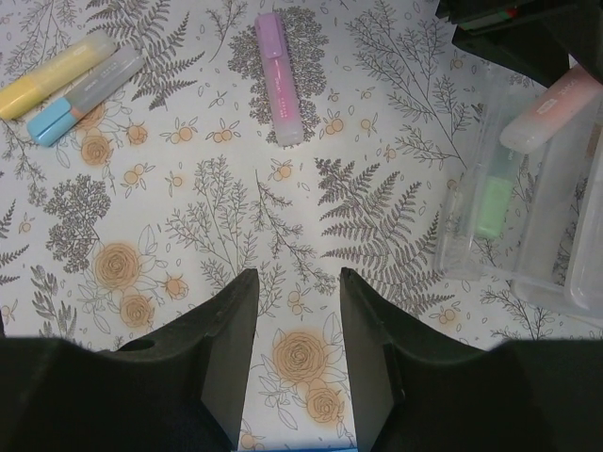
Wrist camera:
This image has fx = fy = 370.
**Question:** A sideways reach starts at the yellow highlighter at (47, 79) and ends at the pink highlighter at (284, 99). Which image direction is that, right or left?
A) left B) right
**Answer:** B) right

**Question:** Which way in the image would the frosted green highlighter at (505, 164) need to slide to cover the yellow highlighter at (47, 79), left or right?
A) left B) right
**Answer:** A) left

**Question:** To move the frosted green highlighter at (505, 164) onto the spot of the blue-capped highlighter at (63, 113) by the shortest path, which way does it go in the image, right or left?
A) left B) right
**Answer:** A) left

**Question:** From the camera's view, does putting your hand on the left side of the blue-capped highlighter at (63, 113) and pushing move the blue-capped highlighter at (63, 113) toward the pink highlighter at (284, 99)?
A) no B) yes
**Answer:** B) yes

